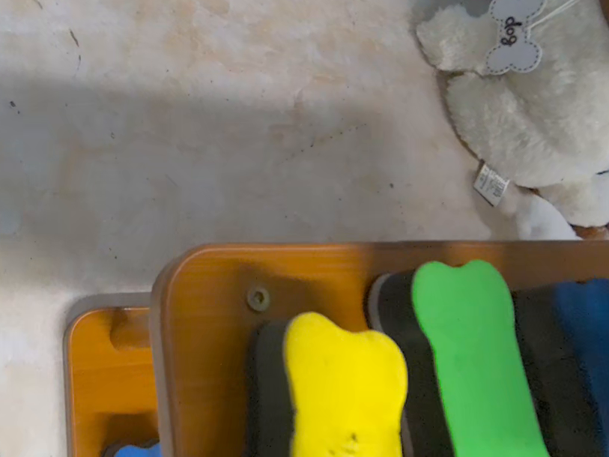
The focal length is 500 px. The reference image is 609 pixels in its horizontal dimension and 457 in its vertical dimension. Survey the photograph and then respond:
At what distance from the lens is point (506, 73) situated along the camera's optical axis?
0.453 meters

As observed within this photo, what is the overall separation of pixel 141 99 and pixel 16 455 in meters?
0.208

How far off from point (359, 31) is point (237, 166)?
18.0 centimetres

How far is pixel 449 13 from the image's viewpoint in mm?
477

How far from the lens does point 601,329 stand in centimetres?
20.0

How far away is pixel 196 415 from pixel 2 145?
0.201 meters

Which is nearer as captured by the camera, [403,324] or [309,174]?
[403,324]

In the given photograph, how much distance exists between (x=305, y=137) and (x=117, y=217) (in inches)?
6.25

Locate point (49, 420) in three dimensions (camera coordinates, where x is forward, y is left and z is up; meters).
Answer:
(0.228, 0.127, -0.092)

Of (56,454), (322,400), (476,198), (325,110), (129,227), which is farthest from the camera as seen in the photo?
(476,198)

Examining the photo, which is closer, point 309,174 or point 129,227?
point 129,227

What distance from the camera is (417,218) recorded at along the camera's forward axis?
428 mm

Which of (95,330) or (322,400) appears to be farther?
(95,330)

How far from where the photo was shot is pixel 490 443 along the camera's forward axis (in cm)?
16.2

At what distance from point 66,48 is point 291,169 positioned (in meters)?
0.170

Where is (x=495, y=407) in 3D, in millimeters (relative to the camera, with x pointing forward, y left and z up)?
(167, -51, -48)

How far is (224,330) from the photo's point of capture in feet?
0.466

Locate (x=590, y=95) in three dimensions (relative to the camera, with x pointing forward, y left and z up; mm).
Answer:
(424, -184, 85)

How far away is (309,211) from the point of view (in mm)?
367

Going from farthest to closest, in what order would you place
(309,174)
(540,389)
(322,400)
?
(309,174) > (540,389) > (322,400)

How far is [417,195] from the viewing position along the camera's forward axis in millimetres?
436

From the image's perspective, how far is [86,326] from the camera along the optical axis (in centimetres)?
24.5

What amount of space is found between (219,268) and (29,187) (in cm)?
16.7
